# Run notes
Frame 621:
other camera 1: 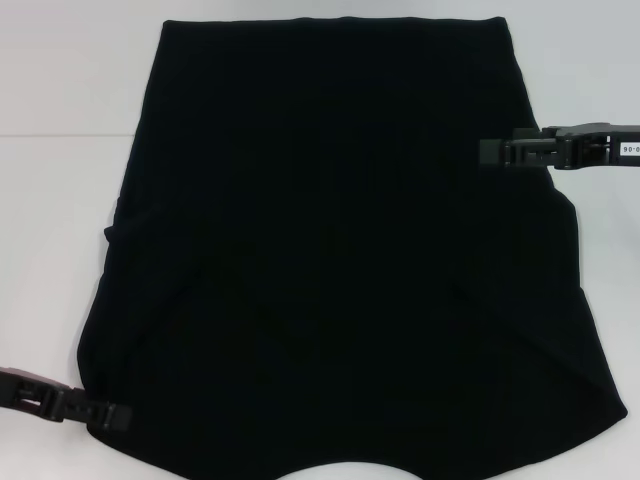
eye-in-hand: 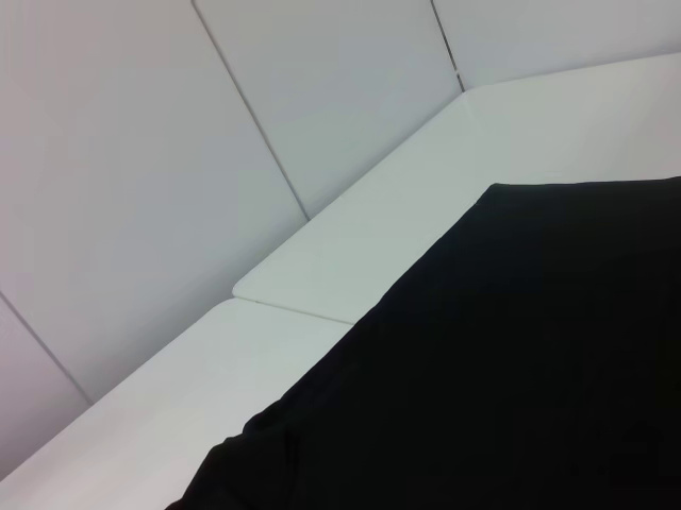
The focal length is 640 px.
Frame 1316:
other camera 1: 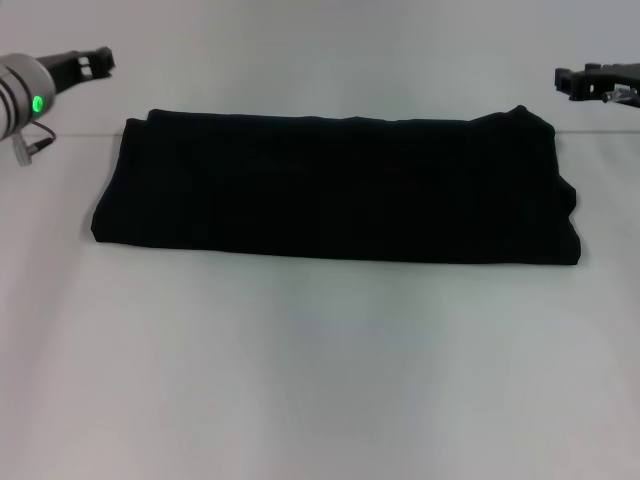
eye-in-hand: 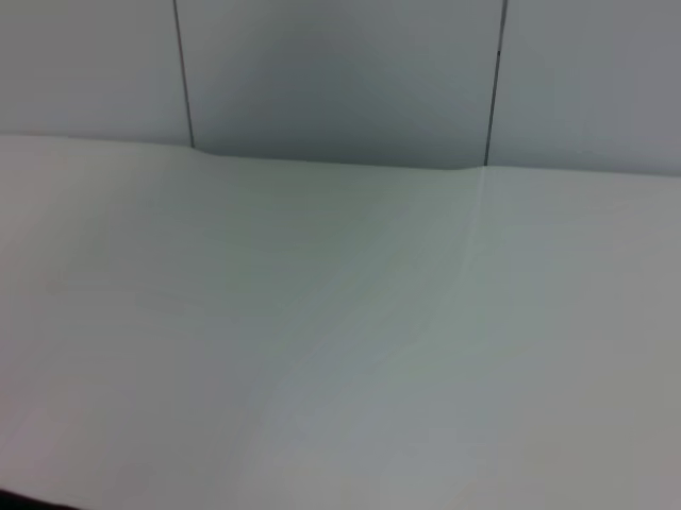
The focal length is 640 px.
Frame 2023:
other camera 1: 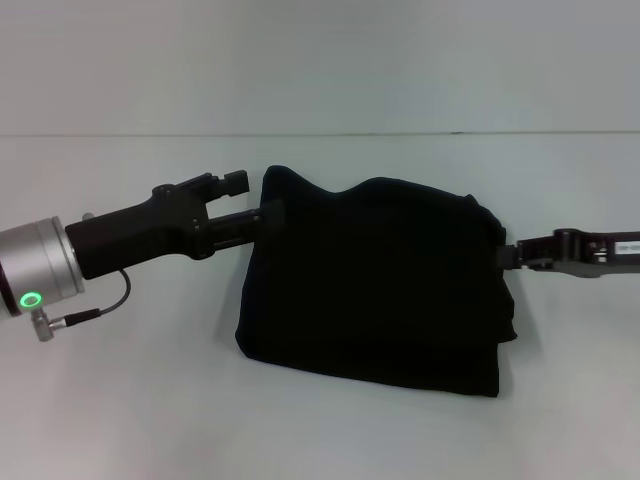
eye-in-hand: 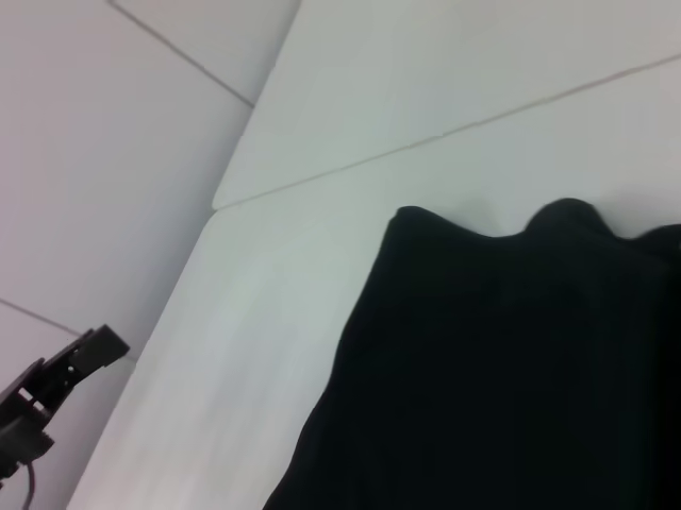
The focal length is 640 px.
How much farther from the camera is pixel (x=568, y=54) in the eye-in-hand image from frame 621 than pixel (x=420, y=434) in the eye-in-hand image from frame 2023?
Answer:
23.1 inches.
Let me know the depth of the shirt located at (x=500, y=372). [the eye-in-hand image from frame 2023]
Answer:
Approx. 13.3 inches.
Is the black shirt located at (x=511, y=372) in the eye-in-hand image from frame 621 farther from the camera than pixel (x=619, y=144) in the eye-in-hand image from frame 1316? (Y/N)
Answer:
N.
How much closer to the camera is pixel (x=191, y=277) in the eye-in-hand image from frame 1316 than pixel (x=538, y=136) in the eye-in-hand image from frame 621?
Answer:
10.4 inches.
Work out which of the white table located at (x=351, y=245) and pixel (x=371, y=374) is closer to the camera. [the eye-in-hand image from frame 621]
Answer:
Pixel (x=371, y=374).
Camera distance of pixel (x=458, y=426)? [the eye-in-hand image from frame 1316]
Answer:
Approx. 16.0 inches.
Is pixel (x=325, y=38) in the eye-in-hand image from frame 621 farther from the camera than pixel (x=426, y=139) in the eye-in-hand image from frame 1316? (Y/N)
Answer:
Y.
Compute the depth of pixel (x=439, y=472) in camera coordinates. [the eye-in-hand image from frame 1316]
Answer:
Approx. 14.8 inches.
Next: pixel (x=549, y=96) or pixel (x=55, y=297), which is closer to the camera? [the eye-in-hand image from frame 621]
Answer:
Pixel (x=55, y=297).
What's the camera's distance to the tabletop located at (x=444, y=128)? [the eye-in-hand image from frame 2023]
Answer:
Approx. 20.0 inches.
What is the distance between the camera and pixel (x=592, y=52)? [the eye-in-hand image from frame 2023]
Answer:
Approx. 16.4 inches.
